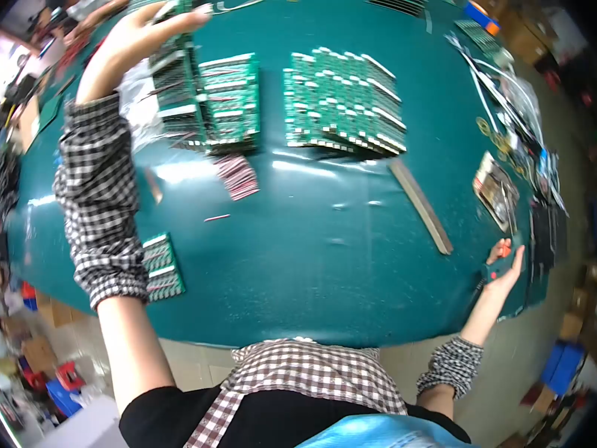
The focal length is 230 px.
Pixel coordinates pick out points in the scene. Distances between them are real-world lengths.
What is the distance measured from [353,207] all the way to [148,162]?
439 mm

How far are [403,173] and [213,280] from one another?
0.40 meters

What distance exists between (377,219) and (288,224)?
6.35 inches

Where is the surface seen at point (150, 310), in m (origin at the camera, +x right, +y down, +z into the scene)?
(-0.313, 0.184, 0.387)

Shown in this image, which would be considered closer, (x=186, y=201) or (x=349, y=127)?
(x=349, y=127)

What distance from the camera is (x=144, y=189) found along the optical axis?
407mm

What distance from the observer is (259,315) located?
394mm

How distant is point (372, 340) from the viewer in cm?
38.5

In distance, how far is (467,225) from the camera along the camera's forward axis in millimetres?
380

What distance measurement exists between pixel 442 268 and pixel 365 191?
0.22 meters

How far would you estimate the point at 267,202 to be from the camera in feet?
1.32

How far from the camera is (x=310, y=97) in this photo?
0.35 m

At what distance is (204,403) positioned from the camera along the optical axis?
0.534 ft

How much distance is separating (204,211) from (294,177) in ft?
0.59

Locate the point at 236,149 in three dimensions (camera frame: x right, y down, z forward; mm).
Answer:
(-113, -139, 398)

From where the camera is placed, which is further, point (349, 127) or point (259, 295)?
point (259, 295)

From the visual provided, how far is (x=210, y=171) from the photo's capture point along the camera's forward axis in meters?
0.41

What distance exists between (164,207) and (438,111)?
2.033 ft

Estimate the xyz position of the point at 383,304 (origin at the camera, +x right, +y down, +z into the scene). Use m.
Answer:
(0.160, 0.148, 0.387)

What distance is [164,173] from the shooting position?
0.41 meters

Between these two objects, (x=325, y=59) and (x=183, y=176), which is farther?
(x=183, y=176)
